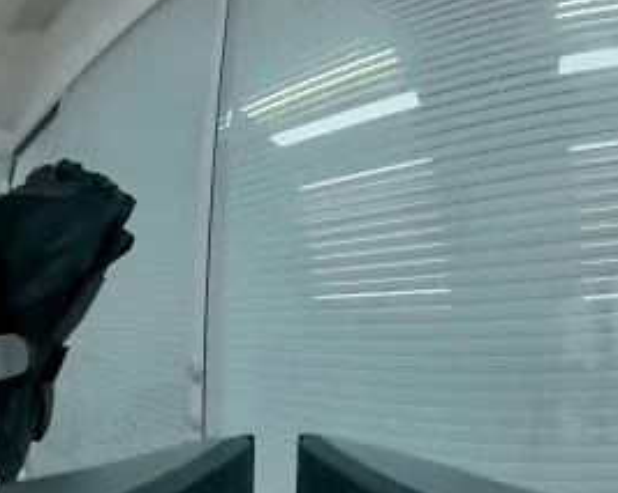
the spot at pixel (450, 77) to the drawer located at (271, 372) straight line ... Not in this picture.
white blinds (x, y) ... (586, 262)
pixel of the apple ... No apple visible.
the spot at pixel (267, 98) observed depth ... 73.4 centimetres.
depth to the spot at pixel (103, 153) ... 119.7 centimetres.
